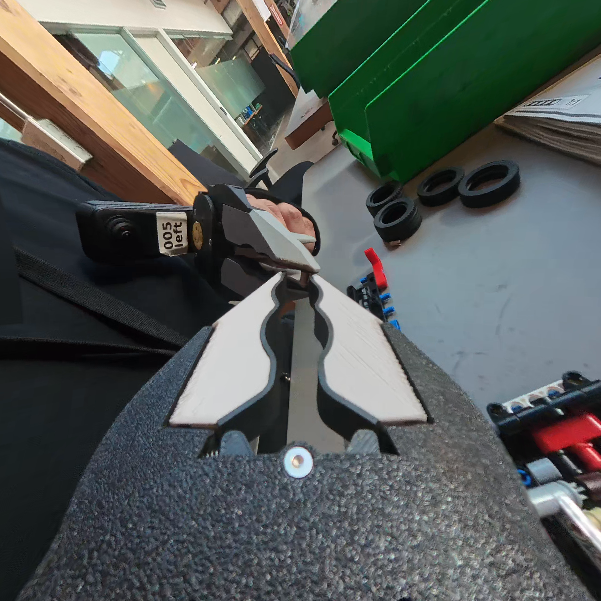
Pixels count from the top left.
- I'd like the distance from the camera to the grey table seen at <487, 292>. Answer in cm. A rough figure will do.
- ~18 centimetres
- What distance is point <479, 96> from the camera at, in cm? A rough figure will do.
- ~26 centimetres
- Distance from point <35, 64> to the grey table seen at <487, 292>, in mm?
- ~958 millimetres
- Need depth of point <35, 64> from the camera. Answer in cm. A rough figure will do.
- ~55 centimetres
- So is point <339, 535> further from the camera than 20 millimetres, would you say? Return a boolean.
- true
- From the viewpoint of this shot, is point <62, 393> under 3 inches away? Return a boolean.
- false
